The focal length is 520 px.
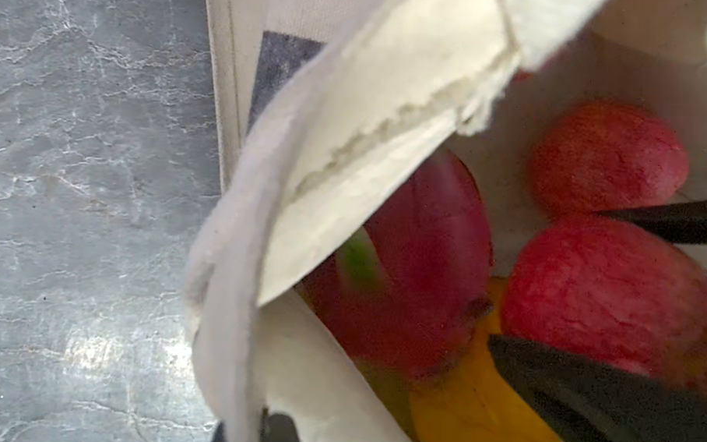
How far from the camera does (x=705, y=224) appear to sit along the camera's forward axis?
0.546 ft

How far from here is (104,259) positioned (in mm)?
263

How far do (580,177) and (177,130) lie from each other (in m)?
0.193

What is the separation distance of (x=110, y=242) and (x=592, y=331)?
215mm

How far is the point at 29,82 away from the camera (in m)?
0.234

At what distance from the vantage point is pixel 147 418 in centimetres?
28.6

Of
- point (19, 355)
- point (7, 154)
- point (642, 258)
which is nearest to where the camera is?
point (642, 258)

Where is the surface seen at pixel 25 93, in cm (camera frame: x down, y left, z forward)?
(-5.9, 16.6, 23.4)

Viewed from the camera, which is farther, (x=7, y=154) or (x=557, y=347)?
(x=7, y=154)

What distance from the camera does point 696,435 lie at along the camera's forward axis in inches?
4.84

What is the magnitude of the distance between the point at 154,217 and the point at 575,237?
7.61 inches

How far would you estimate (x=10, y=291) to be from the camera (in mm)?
251

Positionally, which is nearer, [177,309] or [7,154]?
[7,154]

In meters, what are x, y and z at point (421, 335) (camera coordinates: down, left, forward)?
(0.041, -0.024, 0.228)

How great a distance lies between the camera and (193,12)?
0.826 ft

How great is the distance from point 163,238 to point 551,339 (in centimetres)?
18.8

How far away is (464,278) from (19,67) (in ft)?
0.748

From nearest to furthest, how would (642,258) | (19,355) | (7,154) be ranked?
1. (642,258)
2. (7,154)
3. (19,355)

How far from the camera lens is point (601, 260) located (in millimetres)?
161

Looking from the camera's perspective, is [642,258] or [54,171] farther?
[54,171]

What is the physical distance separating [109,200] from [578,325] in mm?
212

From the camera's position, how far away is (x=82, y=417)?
0.275 metres

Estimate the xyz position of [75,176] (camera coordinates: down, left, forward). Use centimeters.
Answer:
(-2.1, 14.4, 25.0)
